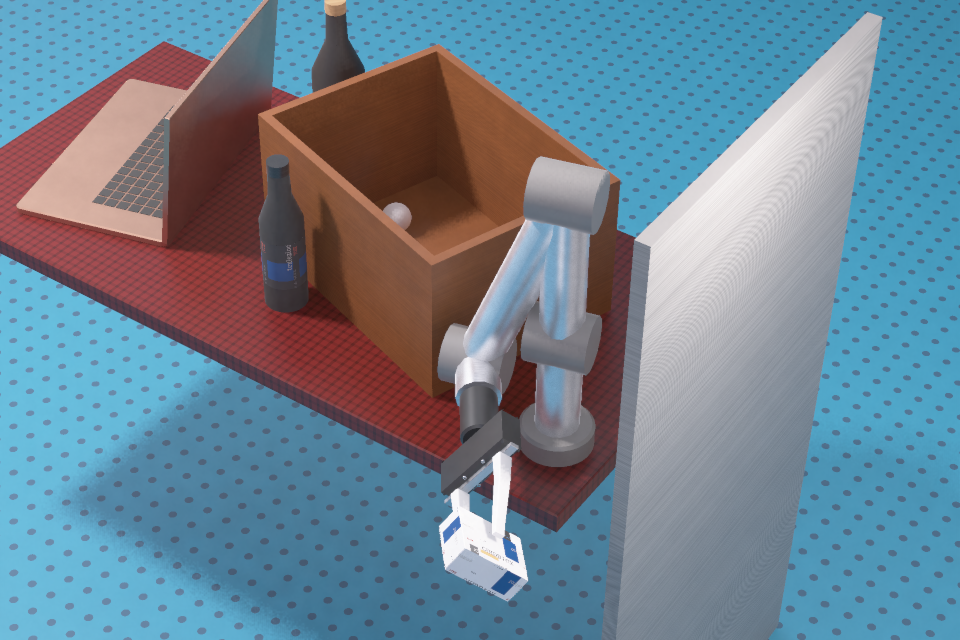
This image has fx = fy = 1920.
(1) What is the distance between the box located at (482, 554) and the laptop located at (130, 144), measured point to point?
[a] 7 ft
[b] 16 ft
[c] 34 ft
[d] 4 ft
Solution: [d]
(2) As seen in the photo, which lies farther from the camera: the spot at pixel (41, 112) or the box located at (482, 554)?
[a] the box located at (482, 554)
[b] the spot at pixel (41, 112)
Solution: [b]
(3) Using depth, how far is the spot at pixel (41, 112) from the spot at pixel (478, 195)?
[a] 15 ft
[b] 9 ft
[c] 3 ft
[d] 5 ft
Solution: [d]
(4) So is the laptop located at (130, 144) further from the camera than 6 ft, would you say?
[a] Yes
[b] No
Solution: [a]
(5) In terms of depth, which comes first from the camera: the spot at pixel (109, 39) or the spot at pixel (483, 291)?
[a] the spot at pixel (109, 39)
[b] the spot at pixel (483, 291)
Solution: [b]
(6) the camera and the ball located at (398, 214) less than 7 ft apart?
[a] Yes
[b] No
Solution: [b]
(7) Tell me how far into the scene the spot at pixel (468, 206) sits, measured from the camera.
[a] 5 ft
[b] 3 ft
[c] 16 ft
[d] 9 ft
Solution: [d]
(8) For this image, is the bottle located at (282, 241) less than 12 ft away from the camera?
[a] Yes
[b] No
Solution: [a]
